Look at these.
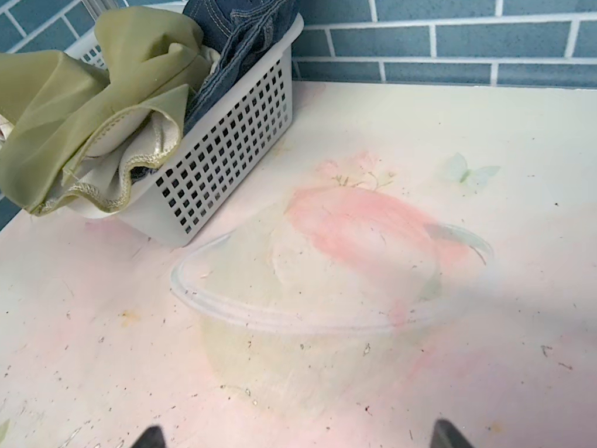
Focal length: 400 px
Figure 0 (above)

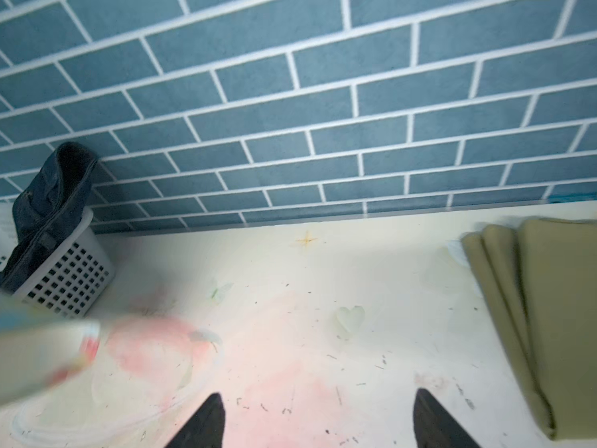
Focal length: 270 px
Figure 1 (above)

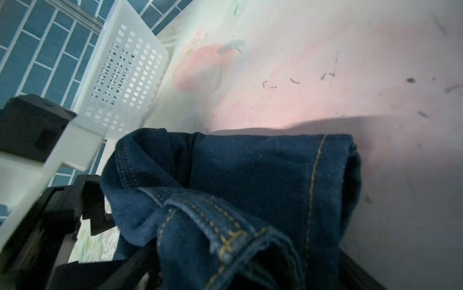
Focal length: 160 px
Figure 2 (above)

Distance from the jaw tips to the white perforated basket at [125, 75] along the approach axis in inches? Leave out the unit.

10.5

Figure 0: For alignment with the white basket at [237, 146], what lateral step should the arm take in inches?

1.9 left

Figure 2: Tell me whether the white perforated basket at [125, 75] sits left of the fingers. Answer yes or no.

Yes.

